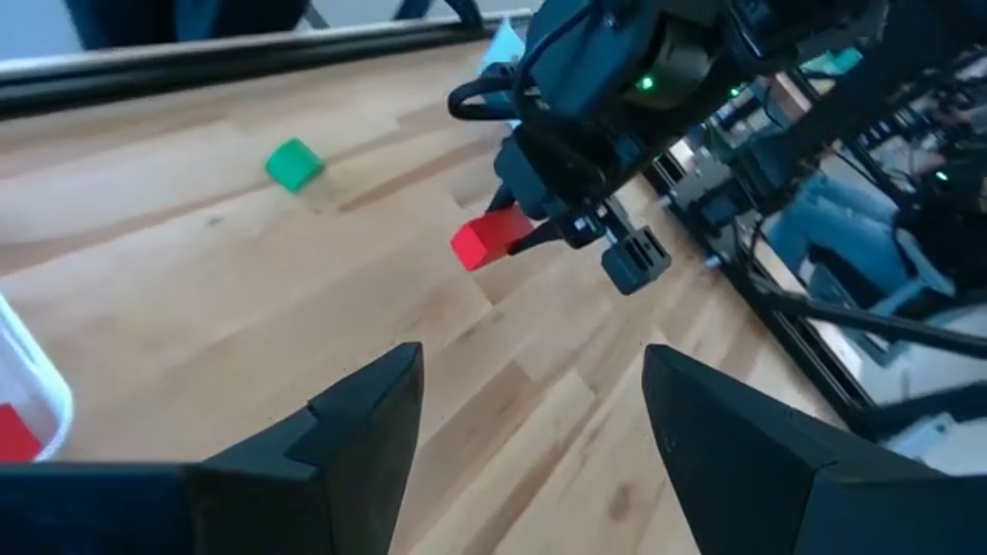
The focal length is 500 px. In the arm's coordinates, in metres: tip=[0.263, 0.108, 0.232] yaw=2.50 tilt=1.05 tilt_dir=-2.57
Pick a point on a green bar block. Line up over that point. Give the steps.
Green bar block: at (296, 164)
Going straight down, the gripper lands at: (289, 522)
Error right in the image: about -0.055 m
Error up in the image: about 0.244 m
Image right, in the arm's axes = (cos(yaw), sin(yaw)) = (cos(2.50), sin(2.50)) = (-0.801, 0.598)
Image up, in the arm's axes = (-sin(yaw), cos(yaw)) = (-0.598, -0.801)
Move = error right * image right + error up * image up = -0.055 * (-0.801, 0.598) + 0.244 * (-0.598, -0.801) = (-0.102, -0.228) m
Goal = tip + move = (0.263, 0.108) + (-0.102, -0.228) = (0.161, -0.120) m
Length of the move = sqrt((-0.102)^2 + (-0.228)^2) = 0.250 m
Lined up before moving (within 0.02 m)? 0.250 >= 0.02, so no
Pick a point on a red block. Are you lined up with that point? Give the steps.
Red block: at (485, 238)
Going straight down, the gripper lands at: (289, 522)
Error right in the image: about 0.074 m
Error up in the image: about 0.178 m
Image right, in the arm's axes = (cos(yaw), sin(yaw)) = (cos(2.50), sin(2.50)) = (-0.801, 0.598)
Image up, in the arm's axes = (-sin(yaw), cos(yaw)) = (-0.598, -0.801)
Move = error right * image right + error up * image up = 0.074 * (-0.801, 0.598) + 0.178 * (-0.598, -0.801) = (-0.166, -0.098) m
Goal = tip + move = (0.263, 0.108) + (-0.166, -0.098) = (0.097, 0.010) m
Length of the move = sqrt((-0.166)^2 + (-0.098)^2) = 0.193 m
Lined up (within 0.02 m)? 0.193 >= 0.02, so no
